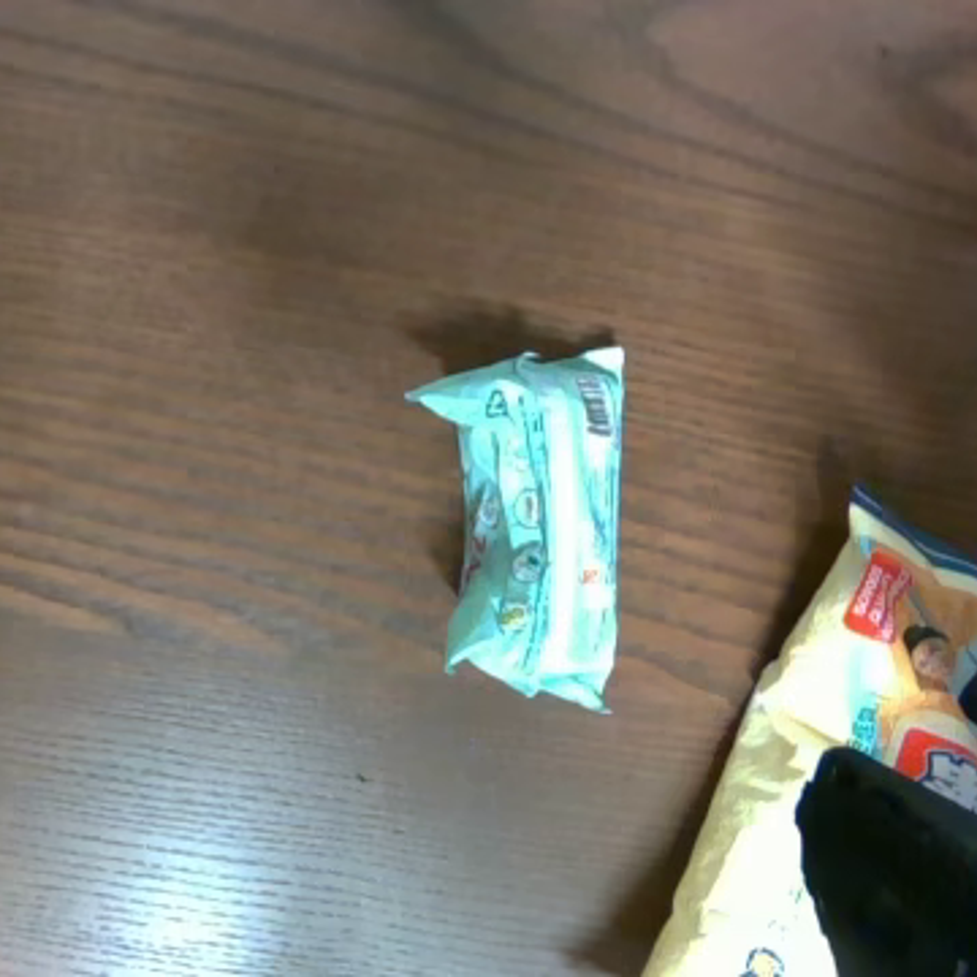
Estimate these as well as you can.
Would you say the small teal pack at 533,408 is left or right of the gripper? right
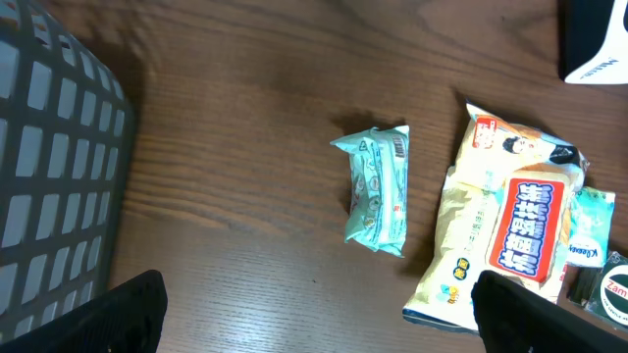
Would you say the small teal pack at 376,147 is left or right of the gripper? right
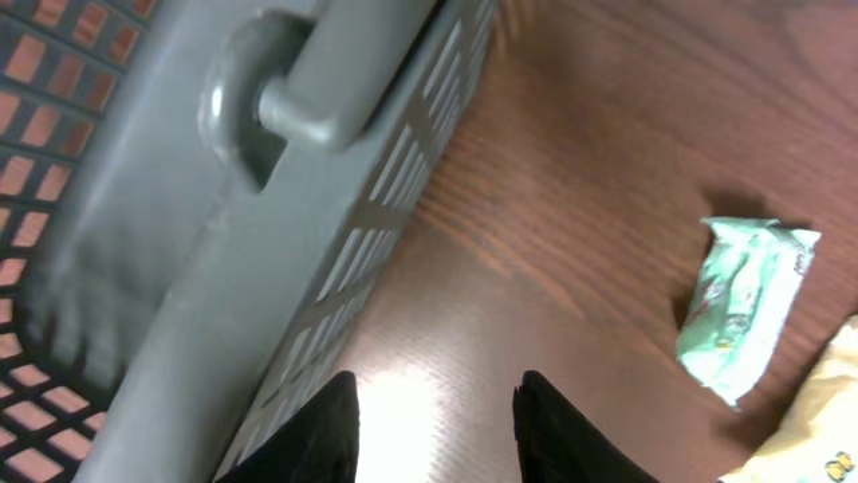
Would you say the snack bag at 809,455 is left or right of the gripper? right
